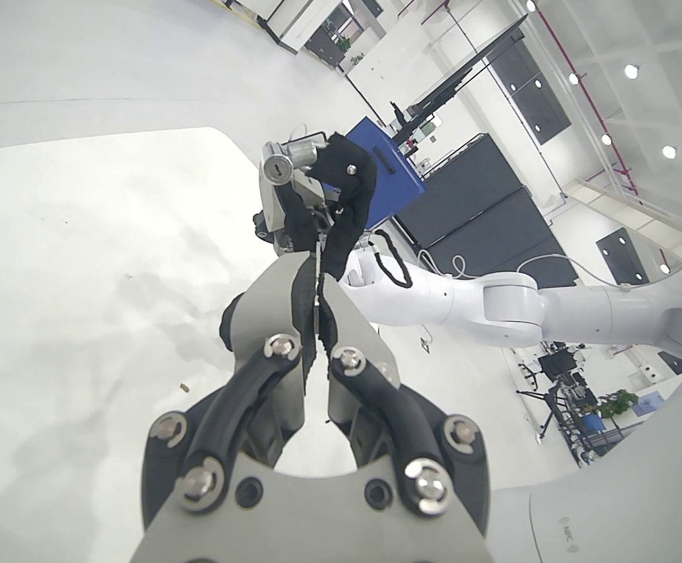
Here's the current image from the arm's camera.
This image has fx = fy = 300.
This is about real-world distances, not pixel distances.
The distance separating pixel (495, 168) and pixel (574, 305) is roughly 386.7 centimeters.
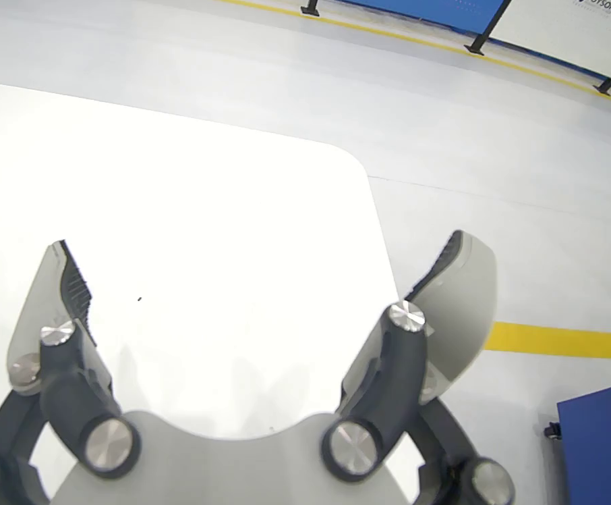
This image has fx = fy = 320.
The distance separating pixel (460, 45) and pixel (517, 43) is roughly 51.7 centimeters.
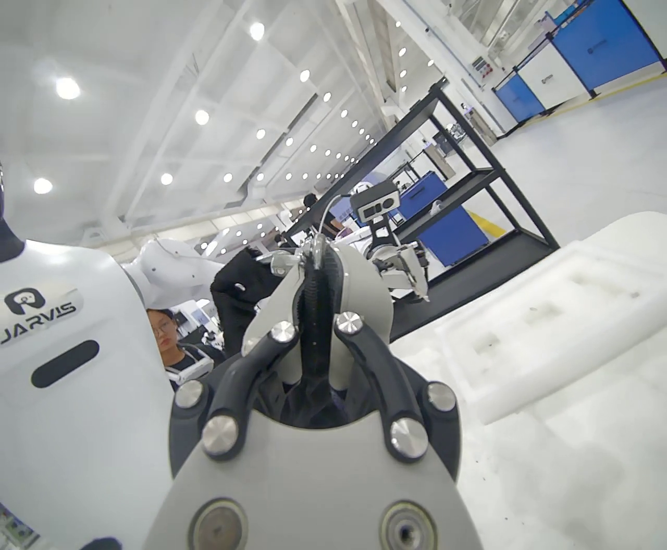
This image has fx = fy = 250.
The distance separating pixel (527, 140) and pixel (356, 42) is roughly 306.8 centimeters.
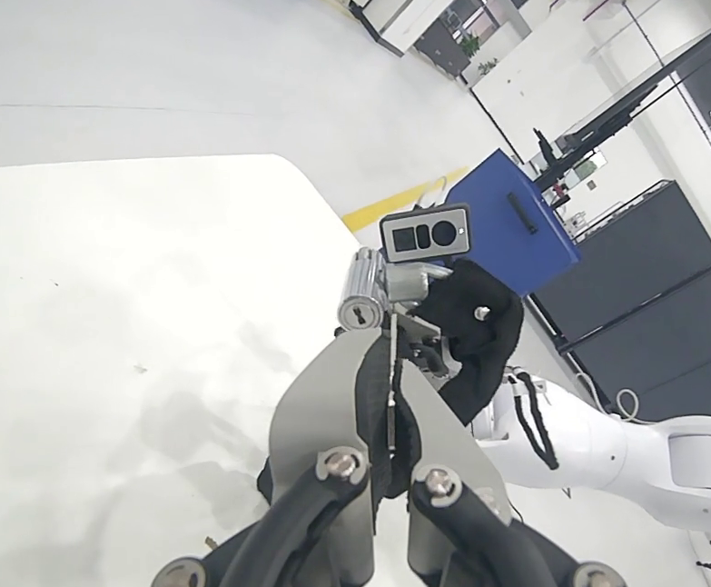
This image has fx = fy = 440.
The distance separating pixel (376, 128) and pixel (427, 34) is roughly 337.8 centimeters.
